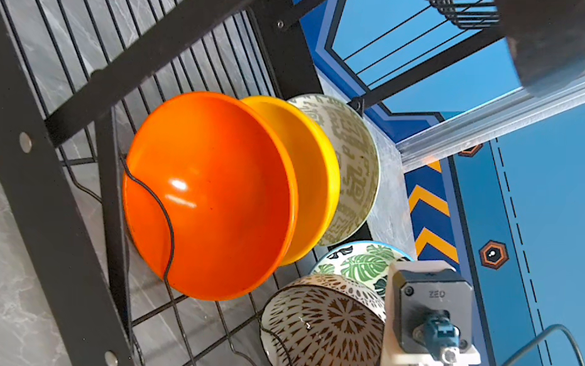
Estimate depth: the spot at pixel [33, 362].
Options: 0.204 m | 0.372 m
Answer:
0.204 m
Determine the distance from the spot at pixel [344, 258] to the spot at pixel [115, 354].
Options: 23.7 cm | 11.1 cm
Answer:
23.7 cm
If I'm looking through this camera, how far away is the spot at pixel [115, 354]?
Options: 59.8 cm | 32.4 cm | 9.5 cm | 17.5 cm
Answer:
17.5 cm
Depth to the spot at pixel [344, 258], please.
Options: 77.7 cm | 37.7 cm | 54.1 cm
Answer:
37.7 cm
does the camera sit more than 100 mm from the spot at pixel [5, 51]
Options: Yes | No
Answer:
Yes
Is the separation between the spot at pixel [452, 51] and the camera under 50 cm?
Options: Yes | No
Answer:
Yes
